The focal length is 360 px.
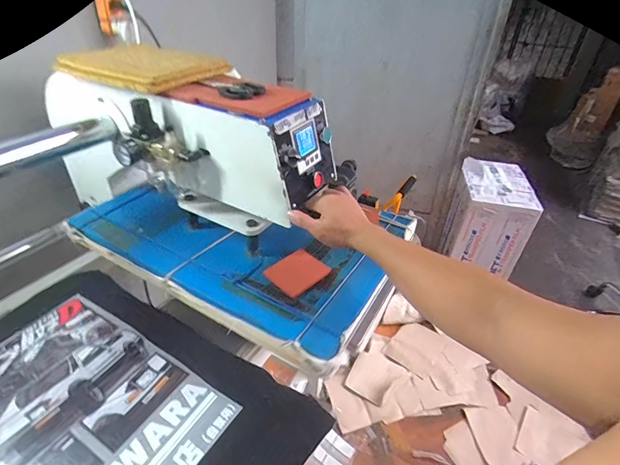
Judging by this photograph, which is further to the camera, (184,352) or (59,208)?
(59,208)

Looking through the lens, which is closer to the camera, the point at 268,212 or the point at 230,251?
the point at 268,212

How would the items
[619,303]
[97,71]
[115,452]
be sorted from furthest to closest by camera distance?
[619,303] > [97,71] > [115,452]

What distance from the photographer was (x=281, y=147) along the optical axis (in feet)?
1.769

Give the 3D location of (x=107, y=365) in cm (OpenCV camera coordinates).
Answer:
(-35.2, 23.3, 62.8)

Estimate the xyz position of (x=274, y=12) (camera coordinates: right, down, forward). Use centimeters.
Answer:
(-15.8, -98.5, 161.7)

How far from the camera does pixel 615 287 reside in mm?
2209

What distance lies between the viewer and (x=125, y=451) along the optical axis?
20.36 inches

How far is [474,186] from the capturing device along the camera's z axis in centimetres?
178.2

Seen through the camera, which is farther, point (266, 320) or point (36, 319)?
point (36, 319)

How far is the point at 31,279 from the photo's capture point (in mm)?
840

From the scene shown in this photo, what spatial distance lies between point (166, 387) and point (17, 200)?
1.963 feet

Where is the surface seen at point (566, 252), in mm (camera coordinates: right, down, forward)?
(1729, 138, 2433)

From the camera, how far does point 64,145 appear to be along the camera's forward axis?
76.0 centimetres

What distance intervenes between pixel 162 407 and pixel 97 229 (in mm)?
391

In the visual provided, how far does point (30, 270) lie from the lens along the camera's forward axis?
82.7 cm

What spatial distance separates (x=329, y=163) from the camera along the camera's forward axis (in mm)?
668

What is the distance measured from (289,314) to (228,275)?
0.139m

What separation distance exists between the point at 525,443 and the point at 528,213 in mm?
987

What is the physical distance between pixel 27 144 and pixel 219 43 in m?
1.073

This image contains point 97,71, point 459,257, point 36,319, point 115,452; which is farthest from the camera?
point 459,257

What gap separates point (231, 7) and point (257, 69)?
257mm

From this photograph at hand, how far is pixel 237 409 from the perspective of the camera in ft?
1.880
